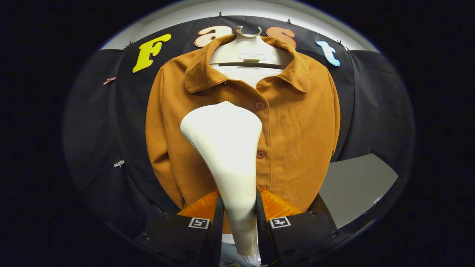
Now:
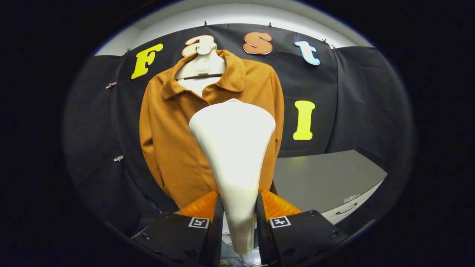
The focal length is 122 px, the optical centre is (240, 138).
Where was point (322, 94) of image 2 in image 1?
[341, 95]
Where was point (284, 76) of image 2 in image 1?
hidden
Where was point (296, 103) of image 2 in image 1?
hidden
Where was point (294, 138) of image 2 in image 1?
hidden
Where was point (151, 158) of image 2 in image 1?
[170, 177]
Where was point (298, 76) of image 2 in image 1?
hidden
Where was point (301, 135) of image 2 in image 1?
hidden
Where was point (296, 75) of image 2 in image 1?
hidden
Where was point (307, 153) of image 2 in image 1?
hidden
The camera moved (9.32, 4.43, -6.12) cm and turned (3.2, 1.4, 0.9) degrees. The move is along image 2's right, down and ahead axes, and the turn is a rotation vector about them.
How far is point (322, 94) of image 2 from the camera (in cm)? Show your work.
In image 1: (341, 95)
Lens distortion: too large to triangulate
Estimated depth ≈ 62.6 cm
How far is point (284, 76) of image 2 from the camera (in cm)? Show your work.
In image 1: hidden, so can't triangulate
Estimated depth ≈ 57.5 cm
